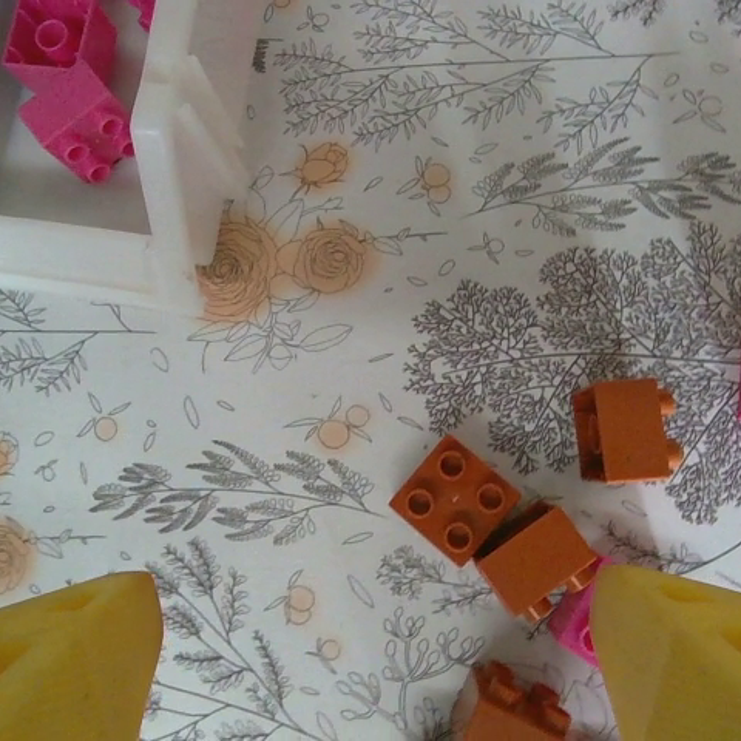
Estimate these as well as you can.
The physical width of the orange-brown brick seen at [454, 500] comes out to 1.2 inches.
